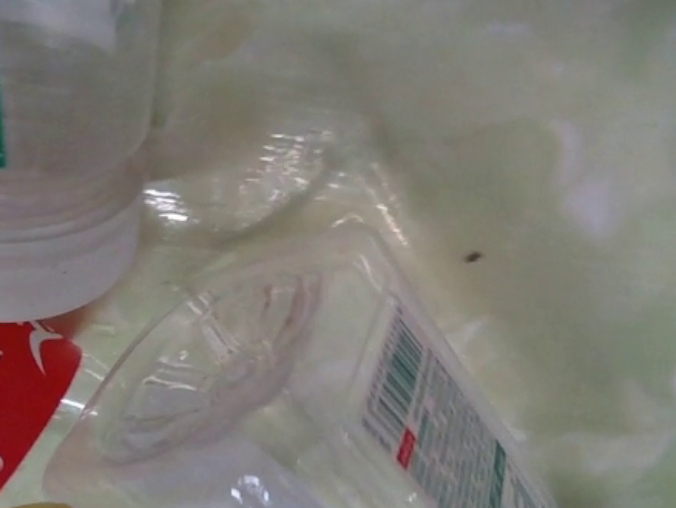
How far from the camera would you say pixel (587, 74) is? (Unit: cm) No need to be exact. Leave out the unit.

10

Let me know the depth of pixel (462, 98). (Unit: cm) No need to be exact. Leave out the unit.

11

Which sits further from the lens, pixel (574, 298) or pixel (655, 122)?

pixel (574, 298)

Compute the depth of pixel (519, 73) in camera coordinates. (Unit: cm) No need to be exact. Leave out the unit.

10

